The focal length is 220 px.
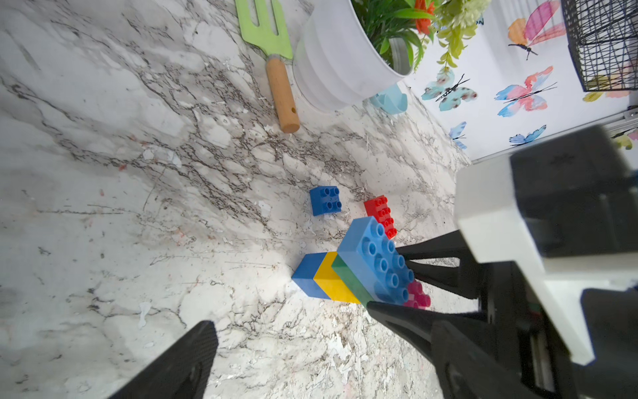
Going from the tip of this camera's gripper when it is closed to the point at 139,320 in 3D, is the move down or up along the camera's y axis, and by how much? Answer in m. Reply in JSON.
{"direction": "down", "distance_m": 0.027}

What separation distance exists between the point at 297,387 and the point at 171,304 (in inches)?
5.67

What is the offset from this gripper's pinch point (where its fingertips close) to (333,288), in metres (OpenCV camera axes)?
(0.010, 0.020, 0.105)

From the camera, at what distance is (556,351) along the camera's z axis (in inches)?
4.01

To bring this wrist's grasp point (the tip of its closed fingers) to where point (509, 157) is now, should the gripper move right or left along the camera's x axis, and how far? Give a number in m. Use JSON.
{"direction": "right", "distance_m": 0.078}

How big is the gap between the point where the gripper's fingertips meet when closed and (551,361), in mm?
108

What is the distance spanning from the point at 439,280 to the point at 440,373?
10.0 cm

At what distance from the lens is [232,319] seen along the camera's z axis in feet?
0.646

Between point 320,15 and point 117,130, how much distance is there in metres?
0.213

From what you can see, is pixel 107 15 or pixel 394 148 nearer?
pixel 107 15

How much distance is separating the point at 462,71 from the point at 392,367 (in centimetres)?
61.7

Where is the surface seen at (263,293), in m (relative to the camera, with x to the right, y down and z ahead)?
(-0.057, 0.082, 0.219)

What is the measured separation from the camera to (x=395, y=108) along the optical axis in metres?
0.441

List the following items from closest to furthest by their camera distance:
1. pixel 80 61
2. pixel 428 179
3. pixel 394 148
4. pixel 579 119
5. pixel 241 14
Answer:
pixel 80 61, pixel 241 14, pixel 394 148, pixel 428 179, pixel 579 119

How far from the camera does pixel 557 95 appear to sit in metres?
0.582

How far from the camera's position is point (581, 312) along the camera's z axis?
0.093m

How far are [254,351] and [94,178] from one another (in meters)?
0.180

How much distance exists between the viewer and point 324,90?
10.92 inches

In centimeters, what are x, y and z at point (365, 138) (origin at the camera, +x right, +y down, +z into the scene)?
(7.6, -10.6, 38.9)

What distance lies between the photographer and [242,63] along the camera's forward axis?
257 millimetres

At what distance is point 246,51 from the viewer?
26.4 cm

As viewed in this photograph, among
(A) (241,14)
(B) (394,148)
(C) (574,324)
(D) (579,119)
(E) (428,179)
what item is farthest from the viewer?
(D) (579,119)

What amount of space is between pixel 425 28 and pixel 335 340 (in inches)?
12.69

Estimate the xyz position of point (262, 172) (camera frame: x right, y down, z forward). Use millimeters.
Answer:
(-65, -32, 245)

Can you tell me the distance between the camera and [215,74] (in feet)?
0.765

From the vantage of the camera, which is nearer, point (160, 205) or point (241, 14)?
point (160, 205)

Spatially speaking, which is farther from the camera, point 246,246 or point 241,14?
point 241,14
